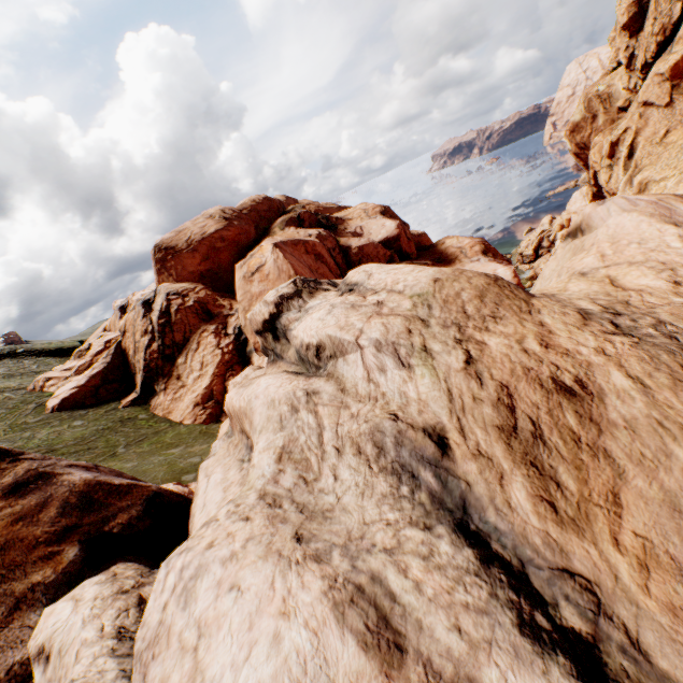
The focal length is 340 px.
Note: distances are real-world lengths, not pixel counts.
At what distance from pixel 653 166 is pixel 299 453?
35.9 metres

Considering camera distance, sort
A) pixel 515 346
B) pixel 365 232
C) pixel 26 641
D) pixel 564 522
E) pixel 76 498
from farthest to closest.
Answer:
pixel 365 232 > pixel 76 498 > pixel 26 641 > pixel 515 346 > pixel 564 522

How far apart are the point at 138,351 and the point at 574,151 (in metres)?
59.4

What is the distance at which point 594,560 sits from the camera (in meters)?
1.55

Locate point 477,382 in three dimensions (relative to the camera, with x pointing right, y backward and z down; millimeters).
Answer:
(881, -2240, 264)

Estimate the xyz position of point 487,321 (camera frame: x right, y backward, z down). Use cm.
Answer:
(109, -256, -15)

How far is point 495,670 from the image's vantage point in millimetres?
1287

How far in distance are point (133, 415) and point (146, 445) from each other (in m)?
6.83

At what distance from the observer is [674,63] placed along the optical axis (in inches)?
948

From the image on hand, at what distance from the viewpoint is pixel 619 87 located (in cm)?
3573

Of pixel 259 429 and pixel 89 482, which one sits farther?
pixel 89 482

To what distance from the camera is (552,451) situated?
6.14 ft

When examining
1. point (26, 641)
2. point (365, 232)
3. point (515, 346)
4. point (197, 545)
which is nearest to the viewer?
point (197, 545)

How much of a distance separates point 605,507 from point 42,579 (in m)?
4.20

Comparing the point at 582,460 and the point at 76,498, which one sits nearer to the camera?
the point at 582,460

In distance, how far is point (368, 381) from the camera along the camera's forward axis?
2697mm

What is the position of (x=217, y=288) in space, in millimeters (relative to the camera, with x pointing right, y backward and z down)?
(-14543, -40415, -6228)

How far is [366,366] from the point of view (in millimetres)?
2750

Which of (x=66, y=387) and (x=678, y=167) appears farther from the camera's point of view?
(x=66, y=387)

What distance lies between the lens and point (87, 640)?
2.32 meters

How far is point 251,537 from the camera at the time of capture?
6.26ft

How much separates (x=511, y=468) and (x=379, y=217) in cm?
5060

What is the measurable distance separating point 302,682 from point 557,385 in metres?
1.89
